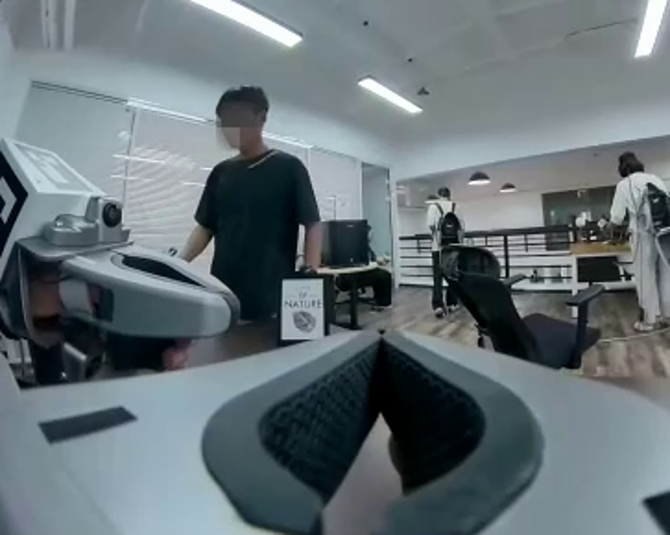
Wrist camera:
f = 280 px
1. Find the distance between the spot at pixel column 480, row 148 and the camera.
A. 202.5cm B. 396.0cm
B
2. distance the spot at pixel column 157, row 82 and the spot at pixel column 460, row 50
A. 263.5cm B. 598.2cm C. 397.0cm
C
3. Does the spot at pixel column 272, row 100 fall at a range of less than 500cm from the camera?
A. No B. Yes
B
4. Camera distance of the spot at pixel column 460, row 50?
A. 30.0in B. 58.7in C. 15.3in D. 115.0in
D
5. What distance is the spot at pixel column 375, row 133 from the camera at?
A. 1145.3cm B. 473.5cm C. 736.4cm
B
